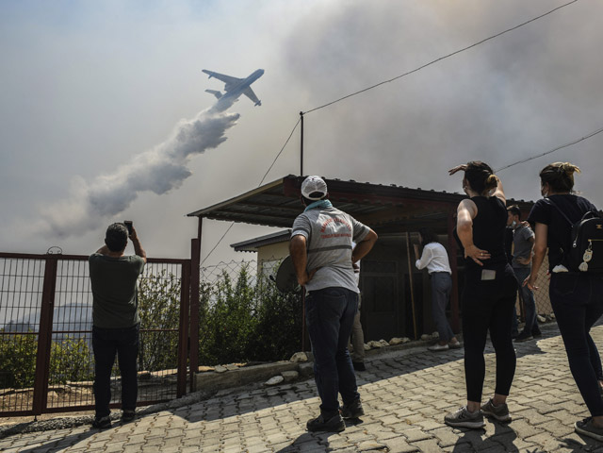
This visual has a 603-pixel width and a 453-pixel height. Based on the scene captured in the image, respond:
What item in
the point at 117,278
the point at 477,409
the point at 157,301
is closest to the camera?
the point at 477,409

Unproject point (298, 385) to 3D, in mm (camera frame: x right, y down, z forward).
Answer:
(-43, 2059, 5863)

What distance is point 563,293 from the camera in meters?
3.12

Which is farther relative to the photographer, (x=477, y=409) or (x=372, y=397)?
(x=372, y=397)

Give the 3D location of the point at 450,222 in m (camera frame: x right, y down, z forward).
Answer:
(2.88, -0.08, 8.71)

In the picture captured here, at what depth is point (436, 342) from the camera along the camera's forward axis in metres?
7.65

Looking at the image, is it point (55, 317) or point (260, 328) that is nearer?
point (55, 317)

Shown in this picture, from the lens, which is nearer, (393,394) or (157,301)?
(393,394)

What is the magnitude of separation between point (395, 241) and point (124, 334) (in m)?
8.70

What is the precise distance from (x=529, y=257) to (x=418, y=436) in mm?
4318

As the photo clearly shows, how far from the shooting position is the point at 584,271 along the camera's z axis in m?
3.03

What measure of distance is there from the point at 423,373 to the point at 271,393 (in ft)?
6.39

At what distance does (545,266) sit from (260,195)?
9.42m

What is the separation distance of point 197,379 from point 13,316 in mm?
2362

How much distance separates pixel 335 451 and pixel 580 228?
7.53ft

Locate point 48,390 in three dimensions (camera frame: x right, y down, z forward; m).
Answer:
(-3.22, 2.08, 5.75)

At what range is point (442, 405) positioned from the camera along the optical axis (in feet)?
13.8

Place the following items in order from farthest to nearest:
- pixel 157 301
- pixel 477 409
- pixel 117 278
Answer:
pixel 157 301
pixel 117 278
pixel 477 409

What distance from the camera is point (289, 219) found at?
9.90 metres

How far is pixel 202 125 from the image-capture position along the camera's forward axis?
33.4 meters

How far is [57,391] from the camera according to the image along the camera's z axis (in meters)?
5.76

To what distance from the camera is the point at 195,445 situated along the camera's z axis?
395 cm

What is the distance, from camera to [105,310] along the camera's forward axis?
4.84 metres
